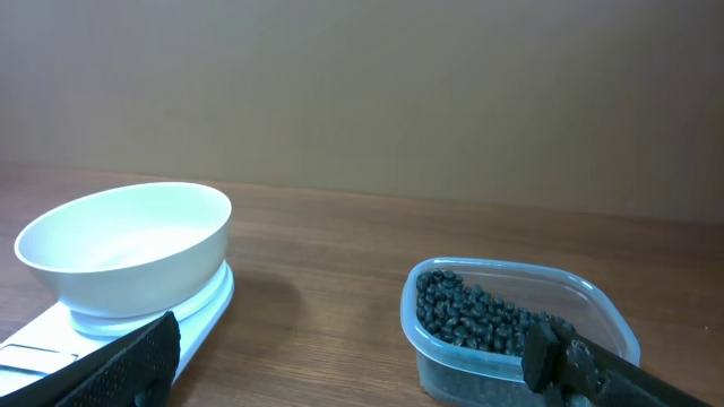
Q1. What's the z-distance of point x=364, y=226 from the camera?
(1) 79.7 cm
(2) 118.7 cm
(3) 53.6 cm
(4) 176.7 cm
A1. (3)

Q2. Check which of point x=92, y=124 and the white scale at x=212, y=299 is farther from the camera.
(1) point x=92, y=124
(2) the white scale at x=212, y=299
A2. (1)

Q3. Relative to the camera, is the white bowl at x=126, y=242 farther off than point x=615, y=370?
(1) No
(2) Yes
A3. (2)

Q4. the depth at point x=664, y=335?
(1) 14.1 cm
(2) 9.0 cm
(3) 35.3 cm
(4) 22.3 cm
A4. (3)

Q5. Distance between the white scale at x=212, y=299 and point x=664, y=335 please
(1) 43.7 cm
(2) 28.0 cm
A5. (1)

